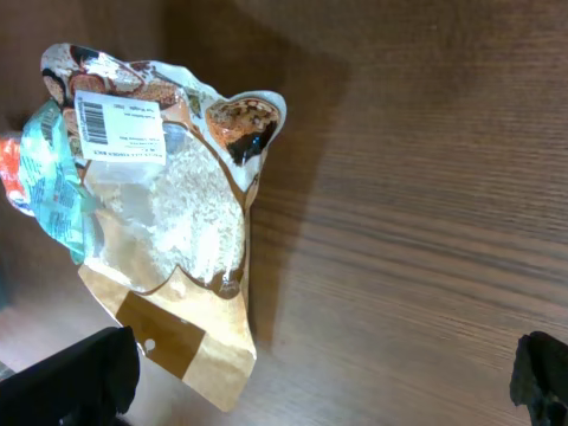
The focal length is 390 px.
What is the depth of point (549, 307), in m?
0.164
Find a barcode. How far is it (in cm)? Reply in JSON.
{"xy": [92, 117], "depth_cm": 21.5}
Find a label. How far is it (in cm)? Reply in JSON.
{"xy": [118, 120], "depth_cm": 21.3}
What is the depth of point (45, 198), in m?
0.299
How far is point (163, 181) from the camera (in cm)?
23.7
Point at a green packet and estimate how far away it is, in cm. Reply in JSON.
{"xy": [60, 201], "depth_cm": 29.2}
